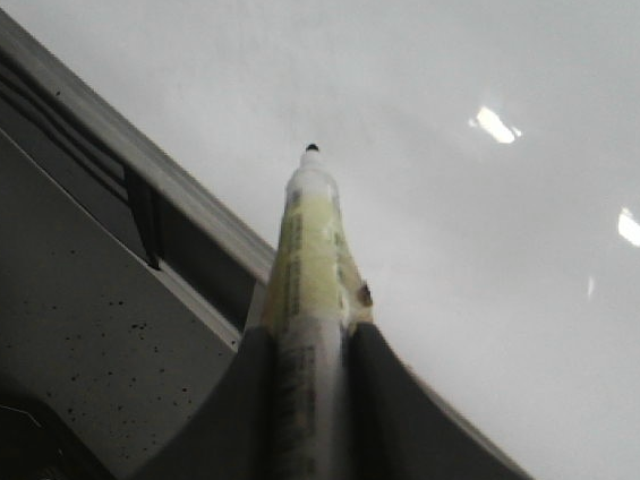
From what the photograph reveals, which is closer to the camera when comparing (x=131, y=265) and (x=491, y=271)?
(x=491, y=271)

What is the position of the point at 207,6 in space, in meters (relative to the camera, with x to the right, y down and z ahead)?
(-0.055, -0.116, 0.271)

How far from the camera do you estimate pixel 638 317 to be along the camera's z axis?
0.233 m

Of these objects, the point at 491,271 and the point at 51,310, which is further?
the point at 51,310

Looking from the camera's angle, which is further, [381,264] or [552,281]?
[381,264]

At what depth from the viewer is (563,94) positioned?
0.221 m

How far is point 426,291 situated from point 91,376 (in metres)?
0.907

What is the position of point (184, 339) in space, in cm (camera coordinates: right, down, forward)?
(-26.1, 19.0, 107.2)

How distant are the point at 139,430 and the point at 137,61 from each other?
0.848m

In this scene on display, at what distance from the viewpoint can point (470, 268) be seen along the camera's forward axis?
25.5 cm

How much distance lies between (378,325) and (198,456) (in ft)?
0.709

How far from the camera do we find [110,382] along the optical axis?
1.016 m

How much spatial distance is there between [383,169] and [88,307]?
3.108 feet

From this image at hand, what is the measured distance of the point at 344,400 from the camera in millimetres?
96

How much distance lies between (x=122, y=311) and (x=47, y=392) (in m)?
0.184

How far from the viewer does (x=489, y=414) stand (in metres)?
0.271

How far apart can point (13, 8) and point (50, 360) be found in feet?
2.753

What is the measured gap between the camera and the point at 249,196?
0.952 ft

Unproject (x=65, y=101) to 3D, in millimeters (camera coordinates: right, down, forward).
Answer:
(-145, -79, 314)

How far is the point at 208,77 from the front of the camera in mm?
281

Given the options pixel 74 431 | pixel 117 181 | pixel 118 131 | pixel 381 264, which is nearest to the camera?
pixel 381 264

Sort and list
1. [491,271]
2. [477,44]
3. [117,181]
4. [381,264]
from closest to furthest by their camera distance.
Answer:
[477,44] < [491,271] < [381,264] < [117,181]

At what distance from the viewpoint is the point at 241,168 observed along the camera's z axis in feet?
0.943
